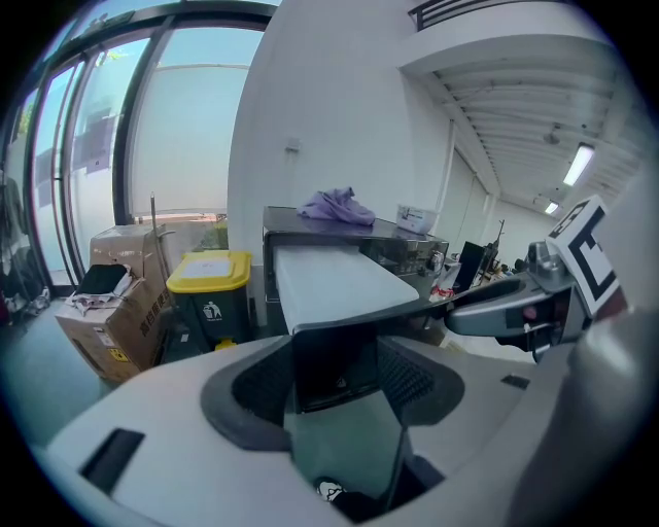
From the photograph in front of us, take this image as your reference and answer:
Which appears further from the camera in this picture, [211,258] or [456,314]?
[211,258]

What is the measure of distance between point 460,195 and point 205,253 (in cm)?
373.2

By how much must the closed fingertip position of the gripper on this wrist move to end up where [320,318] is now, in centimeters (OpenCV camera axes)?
(-1.7, -0.8, 0.8)

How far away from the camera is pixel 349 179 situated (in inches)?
43.11

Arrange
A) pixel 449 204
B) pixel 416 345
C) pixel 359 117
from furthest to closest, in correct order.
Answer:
pixel 449 204, pixel 359 117, pixel 416 345

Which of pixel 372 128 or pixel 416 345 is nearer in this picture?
pixel 416 345

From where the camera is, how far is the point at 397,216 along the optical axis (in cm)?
56.7

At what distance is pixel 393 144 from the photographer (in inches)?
44.70

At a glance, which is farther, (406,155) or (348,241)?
(406,155)

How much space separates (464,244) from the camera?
2303 millimetres

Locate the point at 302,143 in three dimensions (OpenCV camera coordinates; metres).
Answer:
(-0.191, -0.756, 0.845)

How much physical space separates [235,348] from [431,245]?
0.500 m

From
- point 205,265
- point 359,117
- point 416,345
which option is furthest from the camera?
point 359,117

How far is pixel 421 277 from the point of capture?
439 millimetres

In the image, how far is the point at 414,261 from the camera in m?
0.392

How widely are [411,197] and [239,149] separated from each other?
158.7 cm

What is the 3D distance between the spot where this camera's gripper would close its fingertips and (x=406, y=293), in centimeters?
8.7

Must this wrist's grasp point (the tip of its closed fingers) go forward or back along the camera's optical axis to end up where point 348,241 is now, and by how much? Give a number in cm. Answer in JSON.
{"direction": "forward", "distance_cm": 19.7}

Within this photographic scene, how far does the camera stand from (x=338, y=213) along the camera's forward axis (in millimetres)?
440

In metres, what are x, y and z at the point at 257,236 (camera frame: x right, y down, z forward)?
(-0.482, -0.162, 0.945)

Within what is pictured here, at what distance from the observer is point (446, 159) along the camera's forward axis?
1557mm

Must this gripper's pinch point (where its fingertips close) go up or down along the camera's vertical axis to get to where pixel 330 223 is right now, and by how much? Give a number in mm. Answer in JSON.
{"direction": "up", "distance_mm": 148}

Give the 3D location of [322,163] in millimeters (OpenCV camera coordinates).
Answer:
(-63, -673, 958)

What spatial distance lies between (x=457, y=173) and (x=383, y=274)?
3.179m

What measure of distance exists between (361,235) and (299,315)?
0.235 meters

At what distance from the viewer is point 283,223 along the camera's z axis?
1.012 ft

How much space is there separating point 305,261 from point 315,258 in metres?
0.016
